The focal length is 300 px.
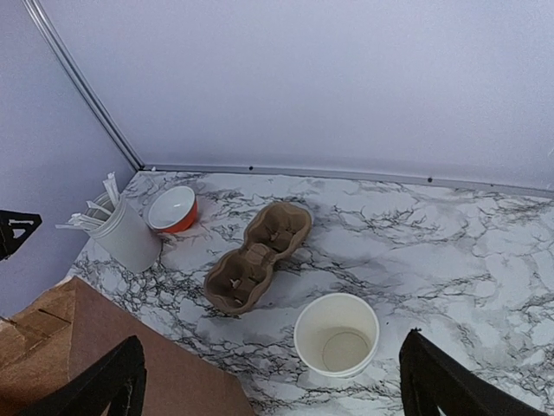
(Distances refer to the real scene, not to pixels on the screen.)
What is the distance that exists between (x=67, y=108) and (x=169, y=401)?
0.821 m

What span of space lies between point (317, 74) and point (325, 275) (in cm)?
33.4

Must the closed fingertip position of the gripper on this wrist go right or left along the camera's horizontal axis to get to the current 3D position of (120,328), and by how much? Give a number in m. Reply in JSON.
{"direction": "left", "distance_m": 0.119}

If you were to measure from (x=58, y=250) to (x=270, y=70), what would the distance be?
74.0cm

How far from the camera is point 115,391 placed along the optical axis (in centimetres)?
7.0

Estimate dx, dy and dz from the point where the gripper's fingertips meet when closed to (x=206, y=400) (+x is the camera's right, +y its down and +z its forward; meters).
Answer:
(-0.065, 0.146, 0.161)

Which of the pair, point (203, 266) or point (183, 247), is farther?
point (183, 247)

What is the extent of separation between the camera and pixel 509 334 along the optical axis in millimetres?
295

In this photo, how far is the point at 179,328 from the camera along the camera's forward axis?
1.561 ft

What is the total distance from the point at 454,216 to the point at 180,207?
0.553 metres

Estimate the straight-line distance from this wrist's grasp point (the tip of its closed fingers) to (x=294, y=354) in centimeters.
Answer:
34.2

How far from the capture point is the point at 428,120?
0.448 m

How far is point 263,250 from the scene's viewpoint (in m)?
0.475

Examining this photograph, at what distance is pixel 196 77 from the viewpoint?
574mm

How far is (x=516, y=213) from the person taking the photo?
40.4cm

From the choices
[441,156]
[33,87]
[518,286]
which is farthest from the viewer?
[33,87]

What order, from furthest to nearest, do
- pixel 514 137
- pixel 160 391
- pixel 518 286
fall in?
1. pixel 514 137
2. pixel 518 286
3. pixel 160 391

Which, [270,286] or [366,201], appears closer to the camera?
[270,286]

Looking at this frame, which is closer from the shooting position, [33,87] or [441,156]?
[441,156]

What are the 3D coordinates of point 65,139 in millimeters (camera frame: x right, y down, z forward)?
(-579, -185, 697)

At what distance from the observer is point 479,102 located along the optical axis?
377 millimetres

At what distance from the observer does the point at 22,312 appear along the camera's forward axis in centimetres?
18.0

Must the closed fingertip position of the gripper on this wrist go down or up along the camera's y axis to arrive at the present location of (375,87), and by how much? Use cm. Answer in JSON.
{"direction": "up", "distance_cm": 24.7}

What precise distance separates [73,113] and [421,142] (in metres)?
0.884

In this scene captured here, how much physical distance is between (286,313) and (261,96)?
0.396 m

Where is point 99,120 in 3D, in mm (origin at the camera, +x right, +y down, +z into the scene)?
(-516, -259, 783)

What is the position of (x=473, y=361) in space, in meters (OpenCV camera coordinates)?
(0.272, 0.208, 0.296)
